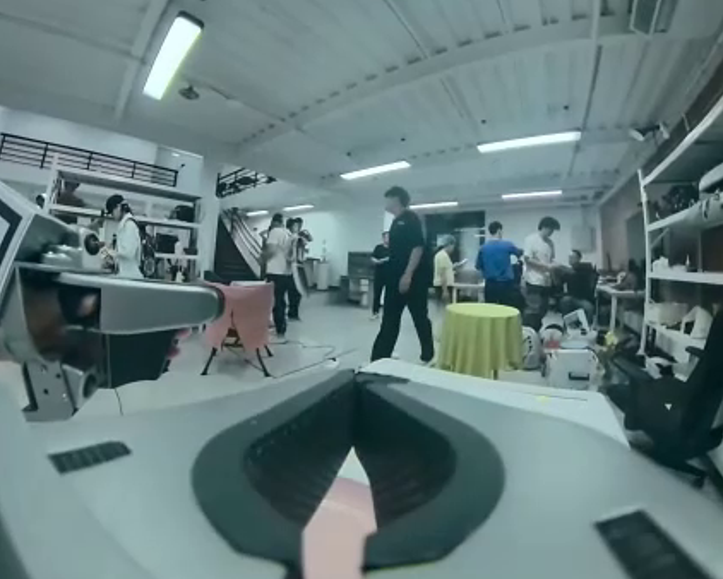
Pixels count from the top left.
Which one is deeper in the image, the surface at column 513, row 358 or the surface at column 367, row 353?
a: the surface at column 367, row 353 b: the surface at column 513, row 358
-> a
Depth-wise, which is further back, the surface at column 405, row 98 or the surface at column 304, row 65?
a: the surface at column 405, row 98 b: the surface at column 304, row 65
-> a
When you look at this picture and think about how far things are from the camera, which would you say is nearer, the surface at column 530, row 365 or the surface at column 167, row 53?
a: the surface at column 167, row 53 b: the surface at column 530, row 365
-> a
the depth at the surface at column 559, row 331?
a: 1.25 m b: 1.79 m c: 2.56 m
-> c
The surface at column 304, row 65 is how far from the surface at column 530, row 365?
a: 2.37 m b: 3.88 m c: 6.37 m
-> b
